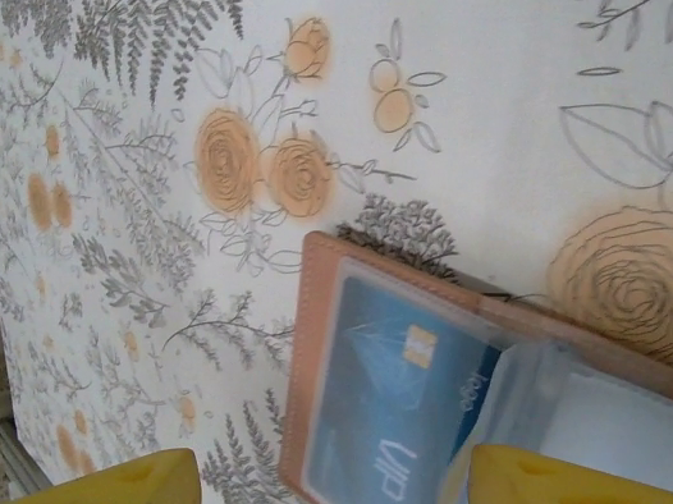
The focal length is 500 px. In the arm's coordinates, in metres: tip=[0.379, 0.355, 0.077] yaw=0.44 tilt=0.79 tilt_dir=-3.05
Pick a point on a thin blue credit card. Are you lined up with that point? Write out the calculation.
Thin blue credit card: at (408, 371)
Where the gripper would land if lowered straight down: (466, 389)
Offset right in the picture: about -0.017 m
Offset up in the picture: about 0.000 m
Picture right, in the arm's axes = (cos(yaw), sin(yaw)) = (cos(0.44), sin(0.44)) = (0.905, 0.426)
Picture up, in the arm's axes = (-sin(yaw), cos(yaw)) = (-0.426, 0.905)
Move = offset right * picture right + offset up * picture up = -0.017 * (0.905, 0.426) + 0.000 * (-0.426, 0.905) = (-0.015, -0.007) m
Target = tip + move = (0.379, 0.355) + (-0.015, -0.007) = (0.364, 0.348) m
Distance to move = sqrt((-0.015)^2 + (-0.007)^2) = 0.017 m
Lined up (within 0.02 m)? 0.017 < 0.02, so yes
